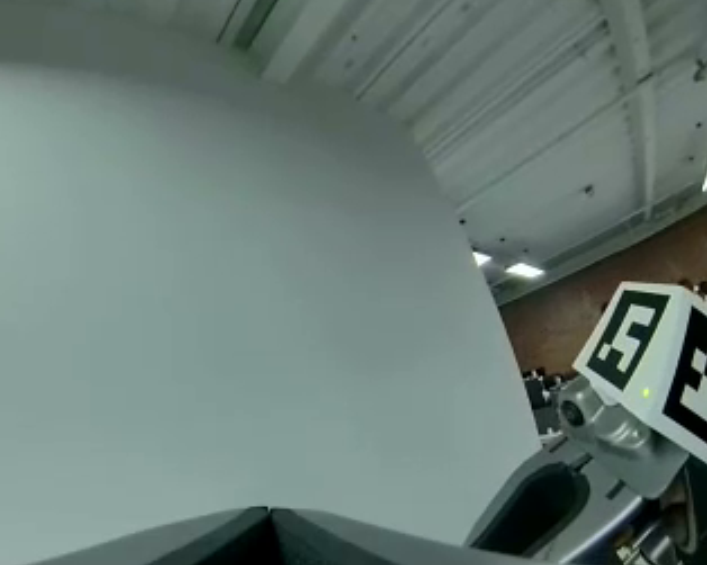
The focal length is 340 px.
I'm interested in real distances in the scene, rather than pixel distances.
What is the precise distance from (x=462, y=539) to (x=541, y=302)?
210.66 inches

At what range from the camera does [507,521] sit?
0.654 ft

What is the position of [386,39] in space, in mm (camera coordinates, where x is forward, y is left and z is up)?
(1342, -173, 1015)

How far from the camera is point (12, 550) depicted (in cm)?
19.1

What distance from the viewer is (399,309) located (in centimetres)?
99.1

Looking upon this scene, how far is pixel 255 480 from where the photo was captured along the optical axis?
0.467m

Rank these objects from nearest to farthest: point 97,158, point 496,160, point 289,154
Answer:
point 97,158
point 289,154
point 496,160

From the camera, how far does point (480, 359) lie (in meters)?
1.228

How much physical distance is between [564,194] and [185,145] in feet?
10.955

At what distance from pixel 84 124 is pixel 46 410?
0.603 meters

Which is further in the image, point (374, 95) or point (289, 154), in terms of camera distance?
point (374, 95)

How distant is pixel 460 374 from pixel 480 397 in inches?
5.11

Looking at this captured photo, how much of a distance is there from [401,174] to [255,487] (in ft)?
4.576

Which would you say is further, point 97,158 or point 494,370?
point 494,370

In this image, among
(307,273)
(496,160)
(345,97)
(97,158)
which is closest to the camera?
(97,158)

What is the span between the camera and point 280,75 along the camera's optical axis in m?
1.157

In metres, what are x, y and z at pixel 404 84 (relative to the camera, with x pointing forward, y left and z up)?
(1.585, -0.265, 0.939)

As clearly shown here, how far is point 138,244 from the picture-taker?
52.9 cm

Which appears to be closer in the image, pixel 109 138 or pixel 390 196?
pixel 109 138

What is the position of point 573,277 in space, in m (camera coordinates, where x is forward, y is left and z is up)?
(5.107, -3.393, 0.160)

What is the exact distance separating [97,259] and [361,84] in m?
1.432

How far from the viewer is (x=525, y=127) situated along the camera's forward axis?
2.124 m

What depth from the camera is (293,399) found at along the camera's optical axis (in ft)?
1.959
